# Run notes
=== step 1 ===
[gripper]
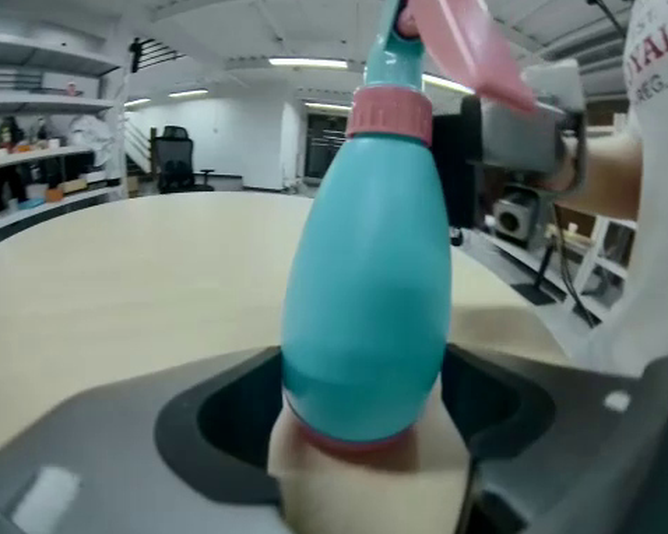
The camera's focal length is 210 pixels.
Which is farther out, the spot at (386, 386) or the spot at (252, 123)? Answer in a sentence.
In terms of distance to the camera, between the spot at (386, 386) and the spot at (252, 123) the larger belongs to the spot at (252, 123).
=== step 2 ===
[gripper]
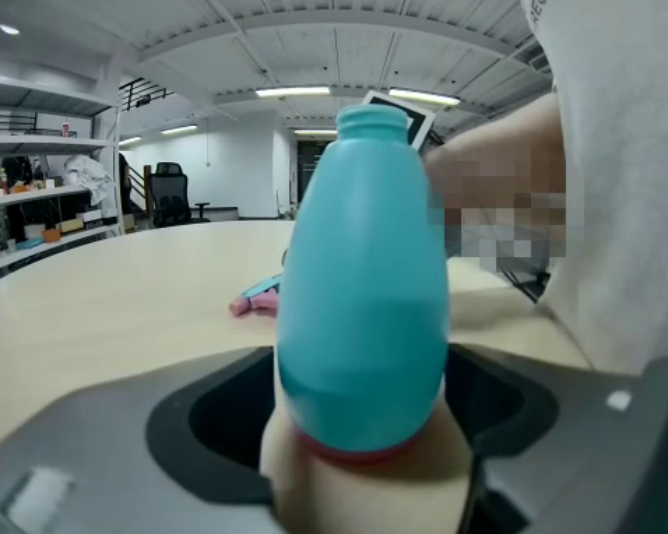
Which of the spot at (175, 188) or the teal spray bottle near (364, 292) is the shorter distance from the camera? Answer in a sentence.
Of the spot at (175, 188) and the teal spray bottle near (364, 292), the camera is closer to the teal spray bottle near (364, 292).
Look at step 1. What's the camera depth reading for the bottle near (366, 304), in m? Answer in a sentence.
The picture puts the bottle near (366, 304) at a depth of 0.080 m.
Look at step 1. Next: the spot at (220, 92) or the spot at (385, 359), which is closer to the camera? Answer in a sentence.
Between the spot at (220, 92) and the spot at (385, 359), the lens is nearest to the spot at (385, 359).
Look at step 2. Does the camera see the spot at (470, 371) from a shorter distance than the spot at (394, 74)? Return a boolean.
true
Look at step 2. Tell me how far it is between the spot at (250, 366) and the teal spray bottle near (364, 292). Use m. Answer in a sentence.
In the real scene, the spot at (250, 366) and the teal spray bottle near (364, 292) are separated by 0.076 m, point to point.
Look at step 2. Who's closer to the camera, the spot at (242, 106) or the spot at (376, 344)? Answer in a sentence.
Checking the spot at (242, 106) against the spot at (376, 344), the one with less depth is the spot at (376, 344).
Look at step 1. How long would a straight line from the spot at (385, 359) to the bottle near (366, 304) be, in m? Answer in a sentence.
The estimated distance from the bottle near (366, 304) to the spot at (385, 359) is 0.025 m.
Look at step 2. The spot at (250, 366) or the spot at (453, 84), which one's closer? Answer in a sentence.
Of the spot at (453, 84) and the spot at (250, 366), the shallower in depth is the spot at (250, 366).
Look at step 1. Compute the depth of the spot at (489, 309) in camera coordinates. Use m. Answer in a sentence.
Along the camera's viewing axis, the spot at (489, 309) is 0.214 m out.
